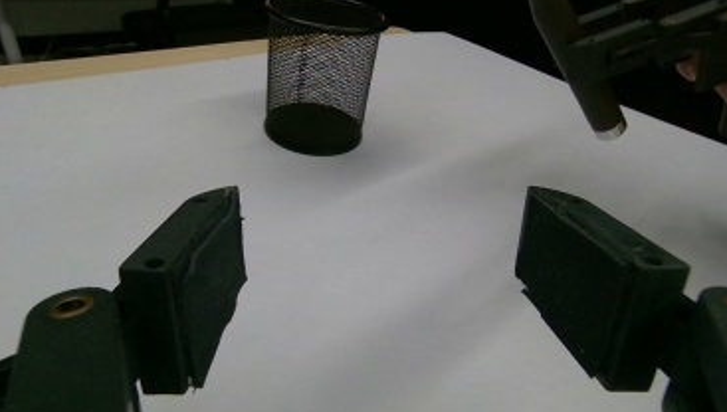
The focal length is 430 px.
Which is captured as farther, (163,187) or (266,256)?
(163,187)

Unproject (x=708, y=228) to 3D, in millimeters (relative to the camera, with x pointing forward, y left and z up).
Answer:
(356, -283, -19)

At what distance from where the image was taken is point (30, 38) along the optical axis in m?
1.483

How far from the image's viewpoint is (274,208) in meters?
0.281

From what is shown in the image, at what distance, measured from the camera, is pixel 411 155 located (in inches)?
14.54

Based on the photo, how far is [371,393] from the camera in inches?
7.52

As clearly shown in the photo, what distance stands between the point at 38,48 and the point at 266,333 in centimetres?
182.9

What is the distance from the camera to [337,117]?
32.7 centimetres

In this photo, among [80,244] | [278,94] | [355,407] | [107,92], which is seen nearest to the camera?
[355,407]

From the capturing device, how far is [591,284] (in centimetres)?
8.0

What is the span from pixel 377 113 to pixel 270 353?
0.280 m

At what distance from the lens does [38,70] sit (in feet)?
1.349

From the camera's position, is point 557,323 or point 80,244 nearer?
point 557,323

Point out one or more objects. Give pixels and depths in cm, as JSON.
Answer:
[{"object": "cup", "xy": [321, 74], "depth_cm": 30.2}]

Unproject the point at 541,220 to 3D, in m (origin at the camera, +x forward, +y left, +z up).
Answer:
(0.095, -0.039, -0.003)

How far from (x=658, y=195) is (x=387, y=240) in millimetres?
276

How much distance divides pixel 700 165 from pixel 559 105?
15.7 cm

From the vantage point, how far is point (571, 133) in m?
0.464
